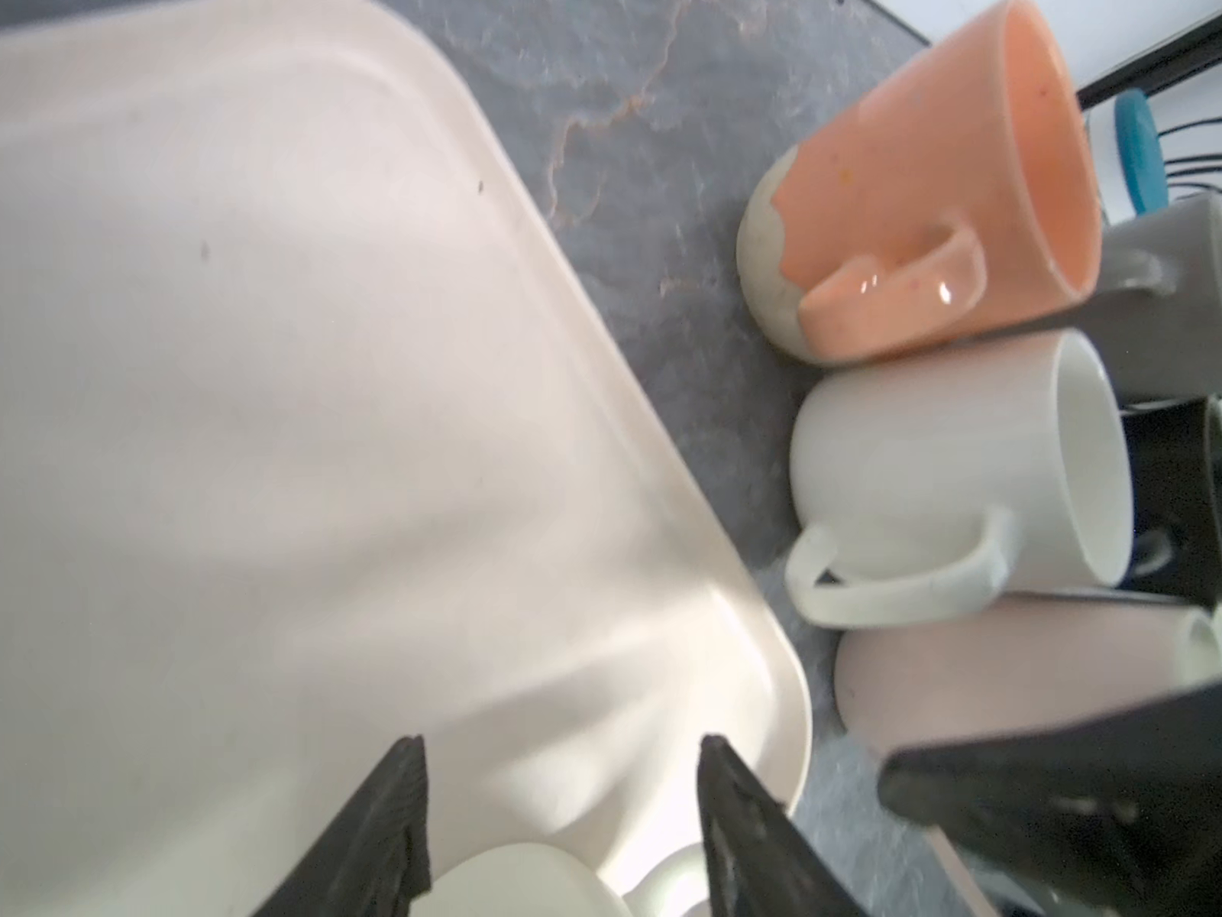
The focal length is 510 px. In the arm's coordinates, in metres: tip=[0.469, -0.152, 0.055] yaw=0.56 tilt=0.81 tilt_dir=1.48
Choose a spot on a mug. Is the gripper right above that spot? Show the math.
Mug: at (514, 884)
Going straight down, the gripper lands at: (458, 702)
Offset right in the picture ≈ 0.015 m
Offset up in the picture ≈ -0.044 m
Picture right, in the arm's axes = (cos(yaw), sin(yaw)) = (cos(0.56), sin(0.56)) = (0.847, 0.531)
Picture up, in the arm's axes = (-sin(yaw), cos(yaw)) = (-0.531, 0.847)
Move = offset right × picture right + offset up × picture up = 0.015 × (0.847, 0.531) + (-0.044) × (-0.531, 0.847) = (0.036, -0.029) m
Target = tip + move = (0.469, -0.152) + (0.036, -0.029) = (0.505, -0.181) m
Distance to move = √(0.036² + (-0.029)²) = 0.046 m
Lined up (within 0.02 m)? 0.046 ≥ 0.02, so no
